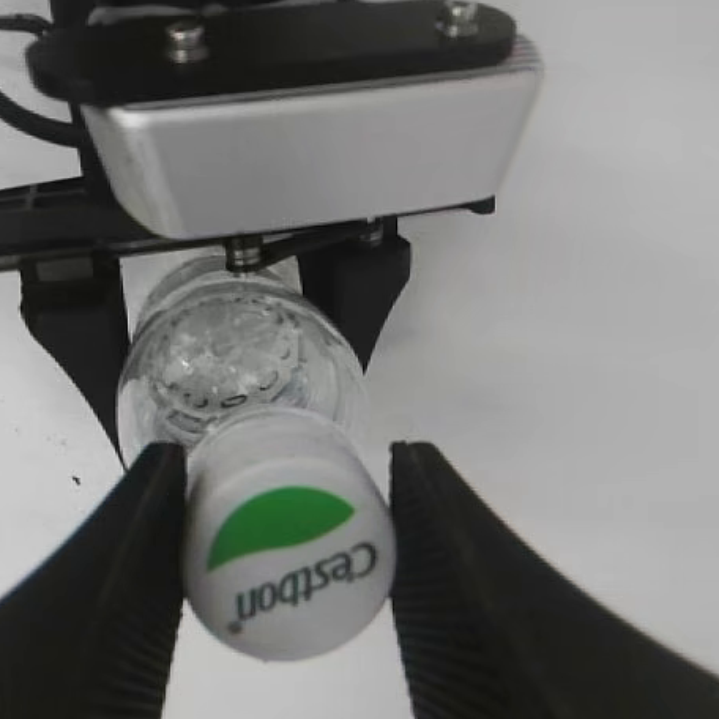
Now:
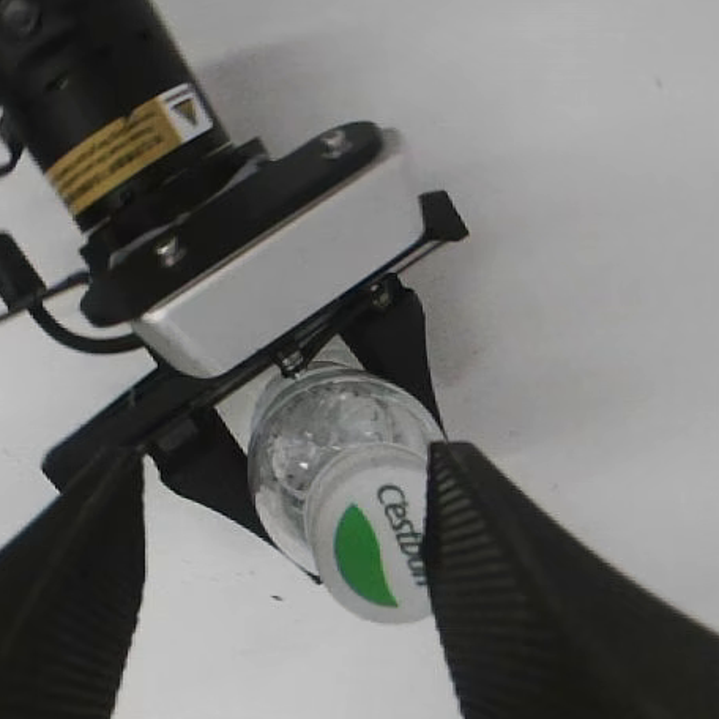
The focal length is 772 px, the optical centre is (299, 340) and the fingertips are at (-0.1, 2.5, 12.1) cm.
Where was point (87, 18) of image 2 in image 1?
out of view
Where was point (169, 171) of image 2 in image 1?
out of view
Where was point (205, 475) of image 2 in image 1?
[73, 328]
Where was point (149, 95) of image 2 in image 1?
out of view
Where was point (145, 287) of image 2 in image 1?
[129, 74]
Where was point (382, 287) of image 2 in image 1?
[378, 224]
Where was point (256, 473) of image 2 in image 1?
[137, 360]
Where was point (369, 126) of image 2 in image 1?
[508, 20]
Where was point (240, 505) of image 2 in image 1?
[95, 377]
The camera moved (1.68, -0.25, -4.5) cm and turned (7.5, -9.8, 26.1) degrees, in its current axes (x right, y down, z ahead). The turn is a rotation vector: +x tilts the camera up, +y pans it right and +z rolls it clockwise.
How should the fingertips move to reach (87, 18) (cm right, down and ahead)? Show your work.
Match in image 1: out of view, so can't triangulate
Depth by eye ≈ 21.7 cm
Right of the camera = (x - centre x) * depth / focal length = (87 - 299) * 21.7 / 772 = -6.0 cm
Down from the camera = (y - centre y) * depth / focal length = (18 - 340) * 21.7 / 772 = -9.1 cm
From the fingertips = (right, down, depth) - fingertips = (-6.0, -9.1, 21.7) - (-0.1, 2.5, 12.1) = (-5.9, -11.6, 9.6) cm
Would the fingertips close on that exact spot? no
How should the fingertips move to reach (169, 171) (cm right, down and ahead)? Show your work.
Match in image 1: out of view, so can't triangulate
Depth by eye ≈ 22.5 cm
Right of the camera = (x - centre x) * depth / focal length = (169 - 299) * 22.5 / 772 = -3.8 cm
Down from the camera = (y - centre y) * depth / focal length = (171 - 340) * 22.5 / 772 = -4.9 cm
From the fingertips = (right, down, depth) - fingertips = (-3.8, -4.9, 22.5) - (-0.1, 2.5, 12.1) = (-3.7, -7.4, 10.4) cm
Would the fingertips close on that exact spot? no
